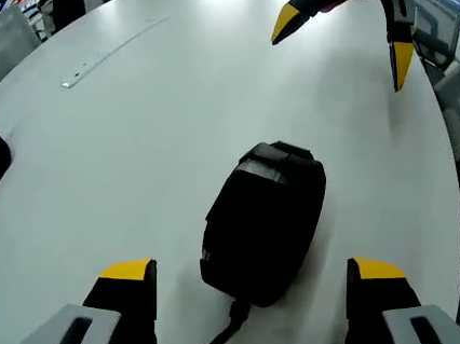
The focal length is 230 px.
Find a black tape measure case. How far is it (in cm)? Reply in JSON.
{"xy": [261, 218], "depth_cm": 8.7}
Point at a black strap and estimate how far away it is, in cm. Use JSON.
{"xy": [240, 308], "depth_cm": 12.5}
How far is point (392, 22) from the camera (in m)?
0.169
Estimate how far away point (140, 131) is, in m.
0.230
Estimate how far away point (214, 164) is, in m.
0.210
